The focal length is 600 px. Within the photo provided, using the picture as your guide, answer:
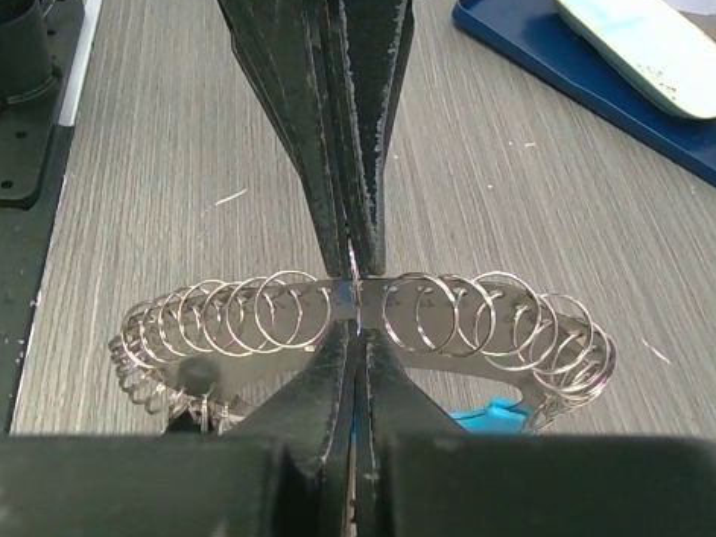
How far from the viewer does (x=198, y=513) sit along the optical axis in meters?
0.03

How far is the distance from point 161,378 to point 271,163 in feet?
0.75

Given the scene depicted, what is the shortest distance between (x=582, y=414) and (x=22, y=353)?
30.6cm

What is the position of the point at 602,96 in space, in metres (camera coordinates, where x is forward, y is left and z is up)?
(0.522, -0.217, 0.152)

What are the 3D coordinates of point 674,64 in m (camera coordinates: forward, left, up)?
(0.556, -0.299, 0.193)

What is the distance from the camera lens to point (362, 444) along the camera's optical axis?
7.7cm

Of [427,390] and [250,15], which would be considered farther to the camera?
[427,390]

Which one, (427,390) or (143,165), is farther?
(143,165)

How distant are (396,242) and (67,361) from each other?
0.20m

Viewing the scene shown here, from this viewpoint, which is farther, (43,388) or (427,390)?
(427,390)

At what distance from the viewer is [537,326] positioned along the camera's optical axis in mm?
160

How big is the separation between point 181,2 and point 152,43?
0.189ft

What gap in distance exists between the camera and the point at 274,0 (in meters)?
0.12

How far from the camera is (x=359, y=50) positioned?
4.81 inches

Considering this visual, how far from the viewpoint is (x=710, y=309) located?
0.41m

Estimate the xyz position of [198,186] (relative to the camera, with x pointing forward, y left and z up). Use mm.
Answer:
(379, 101, 52)

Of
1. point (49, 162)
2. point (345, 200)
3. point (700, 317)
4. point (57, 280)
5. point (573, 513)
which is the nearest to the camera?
point (573, 513)

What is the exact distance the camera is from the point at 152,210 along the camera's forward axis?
361mm

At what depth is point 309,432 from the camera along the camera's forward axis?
3.18 inches

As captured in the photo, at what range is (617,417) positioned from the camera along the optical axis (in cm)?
34.8

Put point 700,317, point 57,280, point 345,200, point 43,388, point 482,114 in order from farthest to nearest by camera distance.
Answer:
1. point 482,114
2. point 700,317
3. point 57,280
4. point 43,388
5. point 345,200

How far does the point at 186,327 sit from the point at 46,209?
212 mm

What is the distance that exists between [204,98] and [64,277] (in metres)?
0.17
